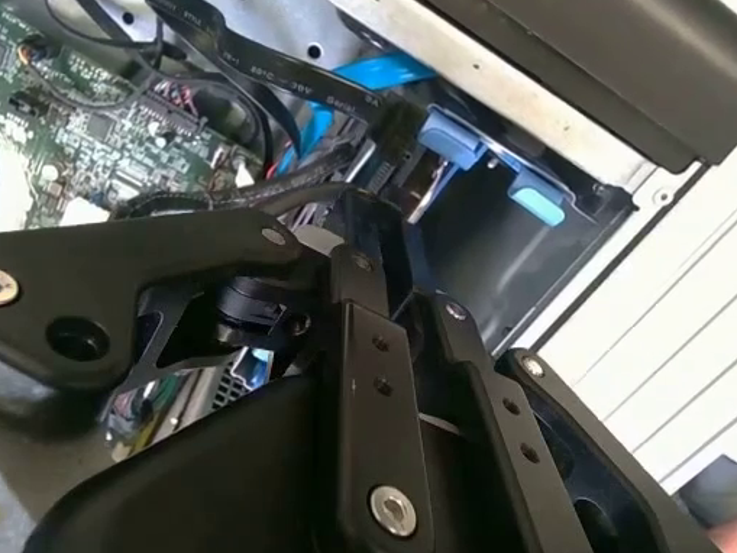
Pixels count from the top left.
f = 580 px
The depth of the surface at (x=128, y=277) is 8.1 cm.
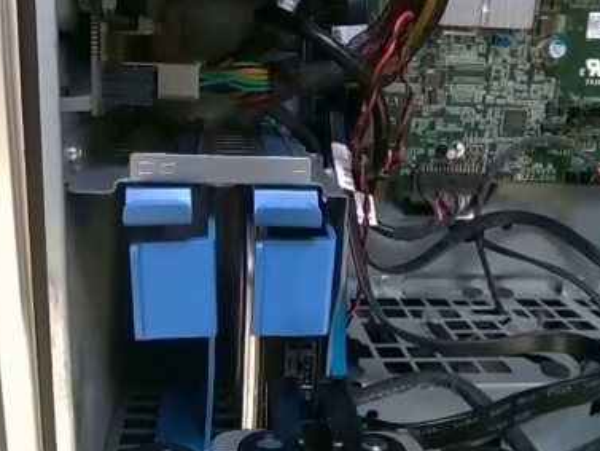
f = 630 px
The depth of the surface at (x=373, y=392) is 23.3 cm.
